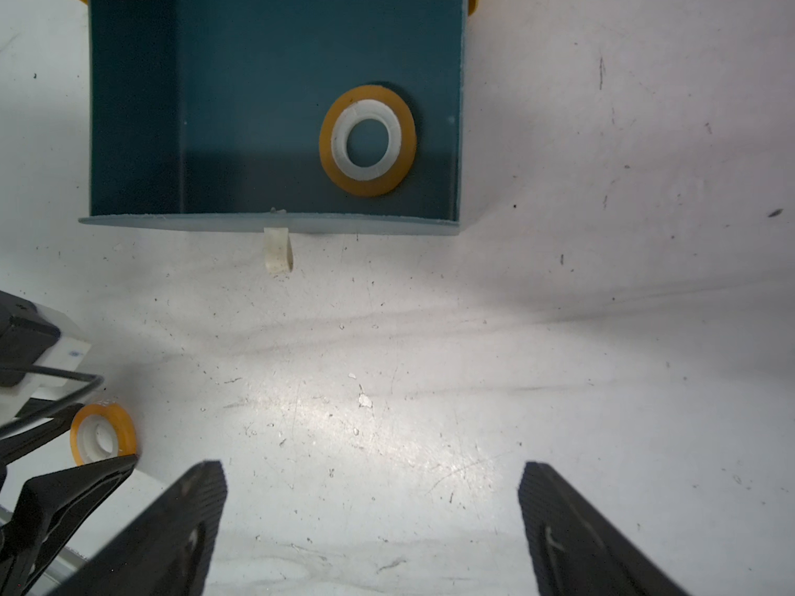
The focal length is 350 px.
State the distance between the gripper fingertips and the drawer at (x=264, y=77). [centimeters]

21.9

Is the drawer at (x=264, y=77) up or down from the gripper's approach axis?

up

